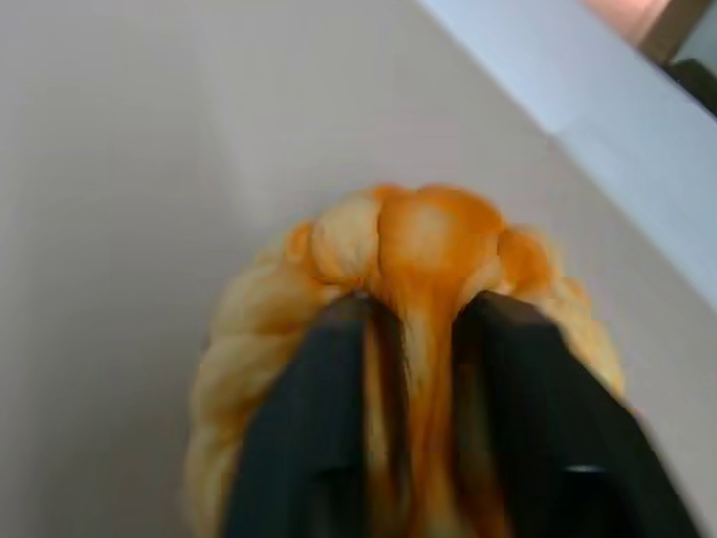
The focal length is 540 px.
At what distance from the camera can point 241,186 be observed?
15.3 cm

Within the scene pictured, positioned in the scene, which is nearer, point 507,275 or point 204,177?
point 507,275

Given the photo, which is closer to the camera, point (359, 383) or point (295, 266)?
point (359, 383)

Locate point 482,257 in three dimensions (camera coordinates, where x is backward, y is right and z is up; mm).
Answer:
(-93, 22, 2)

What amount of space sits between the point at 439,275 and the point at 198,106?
0.371 feet

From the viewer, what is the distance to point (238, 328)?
9.8cm

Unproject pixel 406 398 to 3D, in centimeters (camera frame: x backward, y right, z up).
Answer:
(-8.0, 0.7, -1.9)

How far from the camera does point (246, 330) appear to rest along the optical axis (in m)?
0.097

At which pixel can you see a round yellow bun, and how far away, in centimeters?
(413, 235), 9.3 centimeters

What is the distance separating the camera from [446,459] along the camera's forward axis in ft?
0.253

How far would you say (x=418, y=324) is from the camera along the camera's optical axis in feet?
0.279

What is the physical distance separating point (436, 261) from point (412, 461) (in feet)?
0.106

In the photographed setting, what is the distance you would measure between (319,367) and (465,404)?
0.082 ft

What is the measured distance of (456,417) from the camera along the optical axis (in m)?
0.081

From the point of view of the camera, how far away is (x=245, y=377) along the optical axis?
0.297 feet

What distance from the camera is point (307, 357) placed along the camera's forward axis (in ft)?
0.238

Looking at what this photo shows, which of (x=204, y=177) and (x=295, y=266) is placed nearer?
(x=295, y=266)

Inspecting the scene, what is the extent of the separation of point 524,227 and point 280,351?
5.3 centimetres
